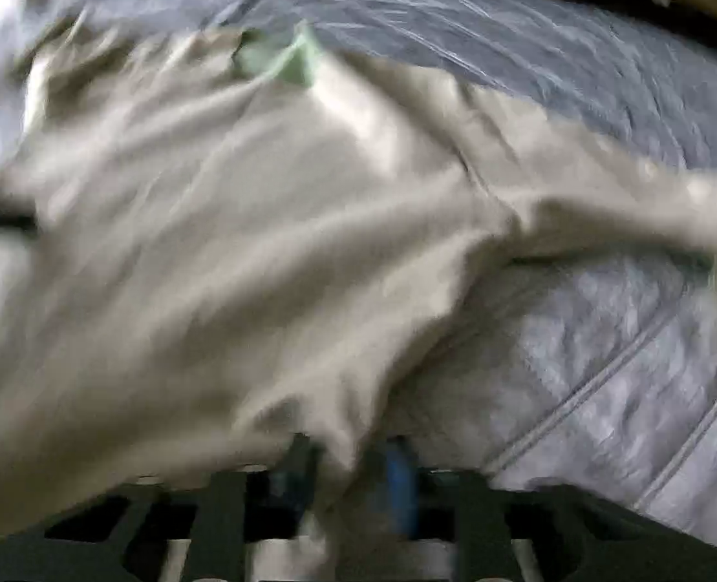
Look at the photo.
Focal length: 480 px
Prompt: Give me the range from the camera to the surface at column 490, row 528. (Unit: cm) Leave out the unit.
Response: 6.8

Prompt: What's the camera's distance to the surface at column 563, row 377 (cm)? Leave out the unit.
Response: 18.0

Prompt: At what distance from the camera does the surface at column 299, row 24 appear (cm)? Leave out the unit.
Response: 36.2

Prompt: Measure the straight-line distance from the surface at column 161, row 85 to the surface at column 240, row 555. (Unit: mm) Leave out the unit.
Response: 320

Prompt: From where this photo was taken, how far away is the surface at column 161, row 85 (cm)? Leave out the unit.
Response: 29.2

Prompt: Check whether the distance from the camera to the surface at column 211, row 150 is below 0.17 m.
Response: No

